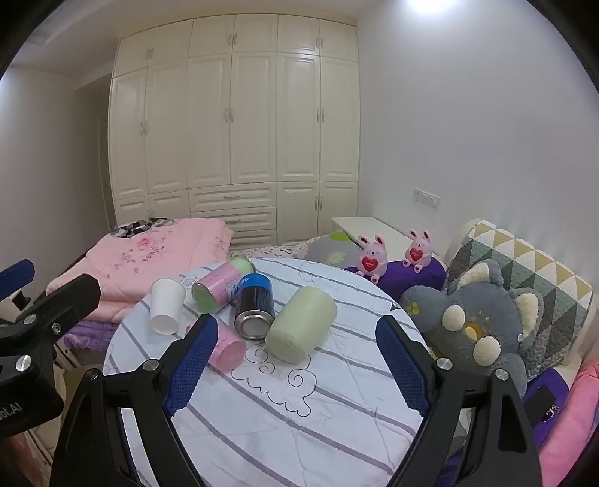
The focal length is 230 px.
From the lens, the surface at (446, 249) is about 1109mm away.
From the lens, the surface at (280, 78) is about 1557mm away.
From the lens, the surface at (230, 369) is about 286mm away.
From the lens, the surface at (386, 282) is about 791mm away.
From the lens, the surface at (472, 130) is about 762mm away.
